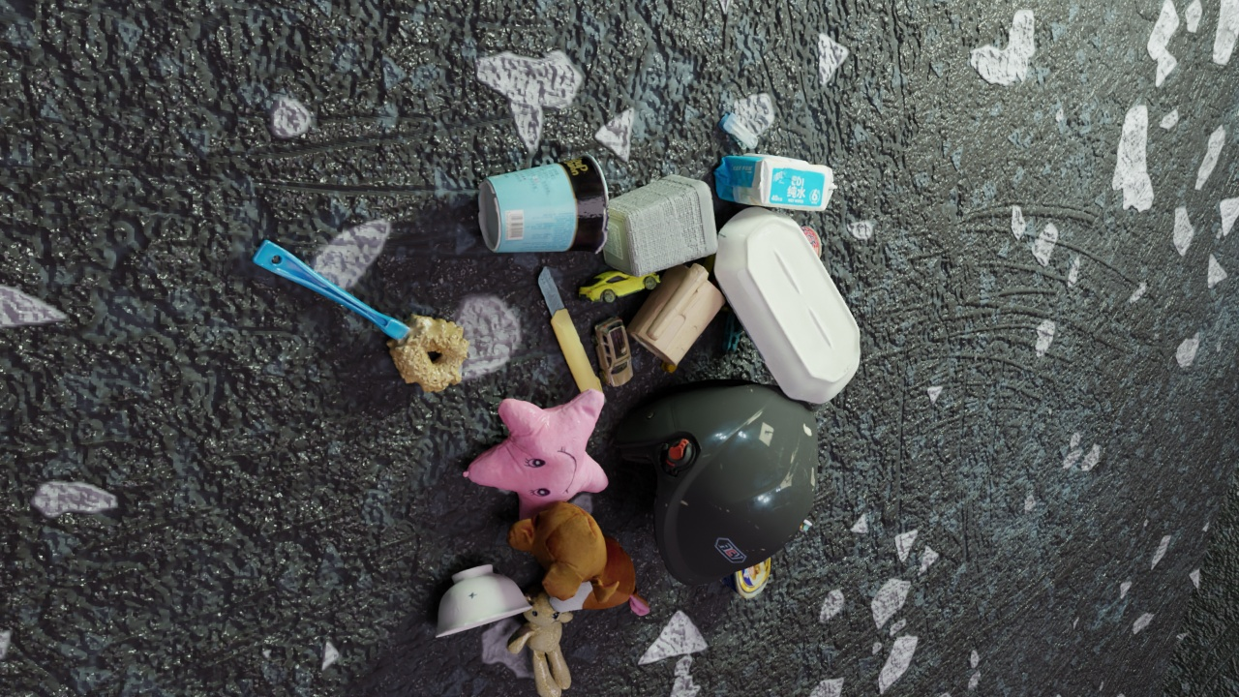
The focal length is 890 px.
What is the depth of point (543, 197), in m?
0.903
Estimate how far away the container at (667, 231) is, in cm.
105.1
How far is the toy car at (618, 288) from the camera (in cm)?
107.1
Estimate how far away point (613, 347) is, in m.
1.087
